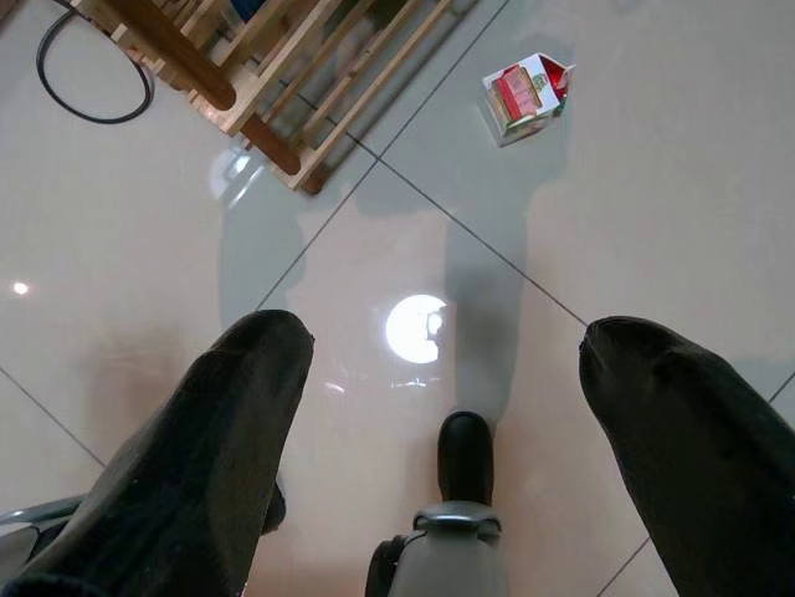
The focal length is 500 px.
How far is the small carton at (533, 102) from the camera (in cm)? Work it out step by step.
True span ~ 8.5 cm
Endpoints: (515, 64), (545, 125)
Span in the image = sqrt((545 - 515)**2 + (125 - 64)**2) = 68 px
Depth = focal length * true span / span in the image = 500 * 8.5 / 68 = 62.5 cm
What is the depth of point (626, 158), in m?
0.647
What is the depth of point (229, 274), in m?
0.698
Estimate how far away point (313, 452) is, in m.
0.677
